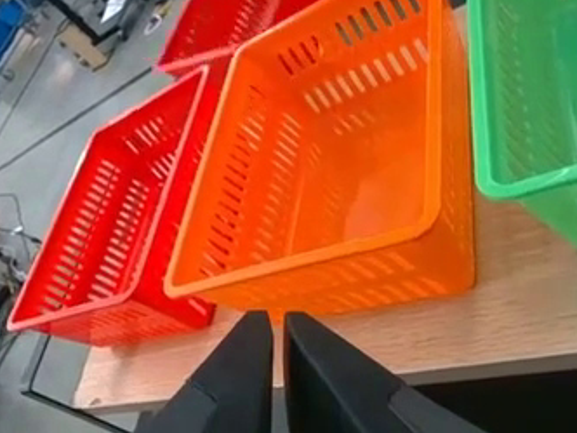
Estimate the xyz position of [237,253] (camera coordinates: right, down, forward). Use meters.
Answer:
(-0.024, 0.016, 0.252)

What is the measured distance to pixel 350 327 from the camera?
0.23 m

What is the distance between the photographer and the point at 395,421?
65mm

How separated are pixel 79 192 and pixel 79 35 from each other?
3.76m

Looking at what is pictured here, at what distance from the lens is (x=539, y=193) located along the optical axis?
152mm

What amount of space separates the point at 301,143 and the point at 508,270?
0.456 feet

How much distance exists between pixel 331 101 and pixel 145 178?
0.15m

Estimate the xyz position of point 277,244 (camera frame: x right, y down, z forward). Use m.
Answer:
(-0.006, 0.014, 0.272)

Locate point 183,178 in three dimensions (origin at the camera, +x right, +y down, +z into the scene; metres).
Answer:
(-0.053, -0.019, 0.277)

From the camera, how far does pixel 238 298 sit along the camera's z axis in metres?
0.23

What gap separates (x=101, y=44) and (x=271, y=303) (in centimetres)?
391.4

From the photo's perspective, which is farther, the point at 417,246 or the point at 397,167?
the point at 397,167

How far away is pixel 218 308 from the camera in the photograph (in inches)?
11.30

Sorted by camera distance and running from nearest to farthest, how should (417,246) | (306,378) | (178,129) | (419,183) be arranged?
(306,378)
(417,246)
(419,183)
(178,129)

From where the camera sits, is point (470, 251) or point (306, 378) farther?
point (470, 251)

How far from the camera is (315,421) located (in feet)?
0.26

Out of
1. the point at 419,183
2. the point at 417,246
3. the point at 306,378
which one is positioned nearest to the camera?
the point at 306,378

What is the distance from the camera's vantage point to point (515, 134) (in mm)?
177

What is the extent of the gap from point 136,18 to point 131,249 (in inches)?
149.83

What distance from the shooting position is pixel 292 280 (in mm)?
210

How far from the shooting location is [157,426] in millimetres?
60

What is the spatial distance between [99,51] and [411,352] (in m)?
3.92

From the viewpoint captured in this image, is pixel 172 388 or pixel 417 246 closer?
pixel 417 246
